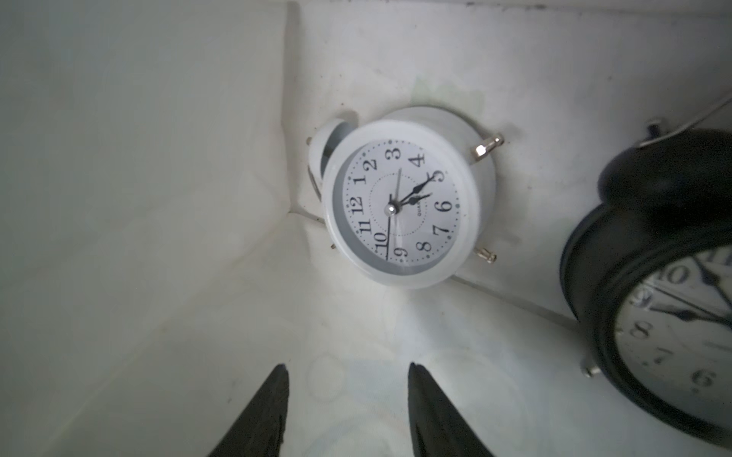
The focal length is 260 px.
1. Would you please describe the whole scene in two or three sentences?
A white alarm clock and a black alarm clock sit inside what looks like a pale, white-walled container. The black one is partly cut off at the right edge of the photo. Two dark gripper fingers reach in from the bottom.
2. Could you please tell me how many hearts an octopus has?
An octopus has three hearts.
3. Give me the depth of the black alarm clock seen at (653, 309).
0.095 metres
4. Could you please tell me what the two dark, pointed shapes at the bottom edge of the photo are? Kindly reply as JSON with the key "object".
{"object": "gripper fingers"}
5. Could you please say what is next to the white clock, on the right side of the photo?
A black alarm clock
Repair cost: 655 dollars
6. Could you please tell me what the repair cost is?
The repair cost is 655 dollars.
